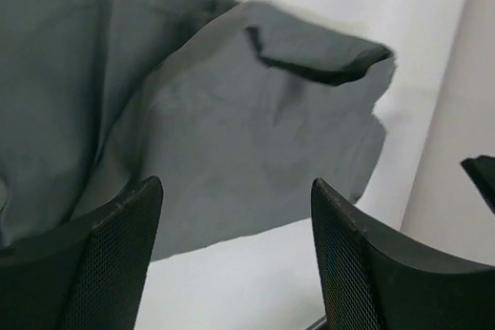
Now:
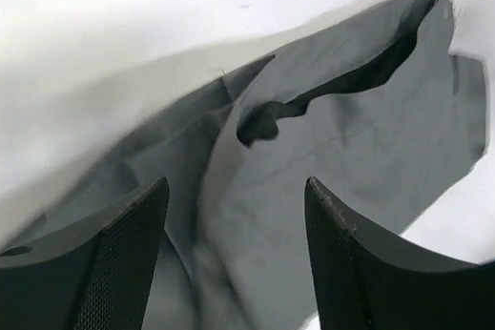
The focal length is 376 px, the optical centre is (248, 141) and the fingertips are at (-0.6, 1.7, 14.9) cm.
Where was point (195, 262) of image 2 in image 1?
[111, 131]
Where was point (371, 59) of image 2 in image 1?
[325, 70]
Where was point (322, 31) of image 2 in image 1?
[304, 21]
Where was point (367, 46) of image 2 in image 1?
[330, 56]
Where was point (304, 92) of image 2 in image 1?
[271, 56]
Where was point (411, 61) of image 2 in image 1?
[357, 85]
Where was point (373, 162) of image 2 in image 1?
[288, 150]
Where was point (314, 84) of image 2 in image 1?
[279, 56]
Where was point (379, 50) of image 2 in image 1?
[333, 67]
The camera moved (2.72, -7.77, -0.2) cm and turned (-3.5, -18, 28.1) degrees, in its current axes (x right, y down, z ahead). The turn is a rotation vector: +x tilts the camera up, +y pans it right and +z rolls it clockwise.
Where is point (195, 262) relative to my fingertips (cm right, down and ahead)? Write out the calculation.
In image 1: (111, 131)
Lens distortion: small
Without the rotation = (111, 131) rotated by (3.5, 18, -28.1) degrees = (236, 144)
Shift in y = 144 − 262 = -118 px
Pixels from centre = 144 − 141 = 3 px
Depth = (focal length × move down − pixels from centre × move ahead) / shift = (376 × (-7.77) − 3 × (-0.2)) / (-118) = (-2921.52 − (-0.6)) / (-118) = -2920.92 / (-118) = 24.8 cm
Right of the camera = (x − centre x) × depth / focal length = (195 − 248) × 24.8 / 376 = -3.5 cm
Down from the camera = (y − centre y) × depth / focal length = (262 − 141) × 24.8 / 376 = 8.0 cm
From the fingertips = (right, down, depth) − fingertips = (-3.5, 8.0, 24.8) − (-0.6, 1.7, 14.9) = (-2.9, 6.3, 9.9) cm
Is that point where the fingertips would close? no
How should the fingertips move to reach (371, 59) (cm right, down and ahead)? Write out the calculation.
In image 1: (325, 70)
Lens distortion: small
Without the rotation = (325, 70) rotated by (3.5, 18, -28.1) degrees = (402, -25)
Shift in y = -25 − 59 = -84 px
Pixels from centre = -25 − 141 = -166 px
Depth = (focal length × move down − pixels from centre × move ahead) / shift = (376 × (-7.77) − (-166) × (-0.2)) / (-84) = (-2921.52 − 33.2) / (-84) = -2954.72 / (-84) = 35.2 cm
Right of the camera = (x − centre x) × depth / focal length = (371 − 248) × 35.2 / 376 = 11.5 cm
Down from the camera = (y − centre y) × depth / focal length = (59 − 141) × 35.2 / 376 = -7.7 cm
From the fingertips = (right, down, depth) − fingertips = (11.5, -7.7, 35.2) − (-0.6, 1.7, 14.9) = (12.1, -9.4, 20.3) cm
Is that point where the fingertips would close? no
